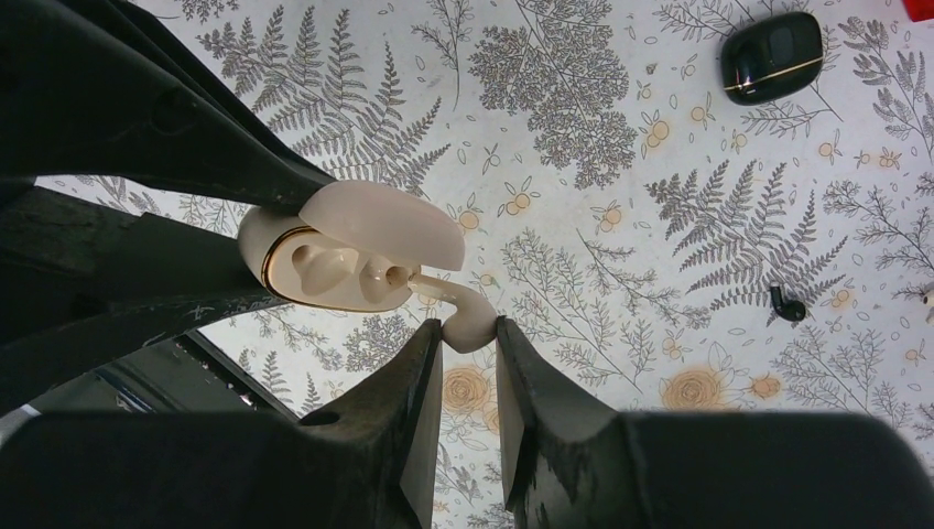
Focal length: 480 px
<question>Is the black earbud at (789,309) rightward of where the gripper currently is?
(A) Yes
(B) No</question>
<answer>(A) Yes</answer>
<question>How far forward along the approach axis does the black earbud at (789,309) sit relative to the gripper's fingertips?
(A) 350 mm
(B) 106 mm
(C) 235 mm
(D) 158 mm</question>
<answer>(B) 106 mm</answer>
